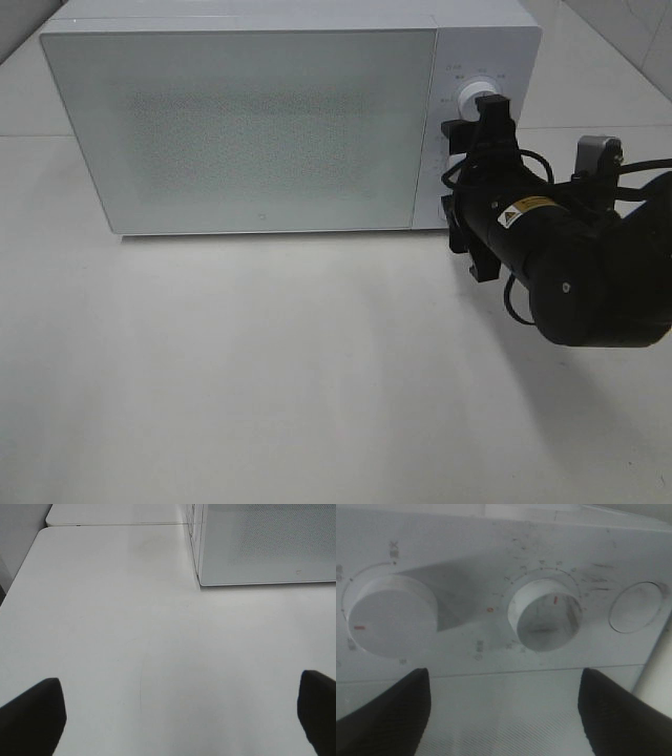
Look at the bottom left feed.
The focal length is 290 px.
The Euclidean distance from the gripper fingertips to the microwave at column 285, row 536 is 42.5 cm.
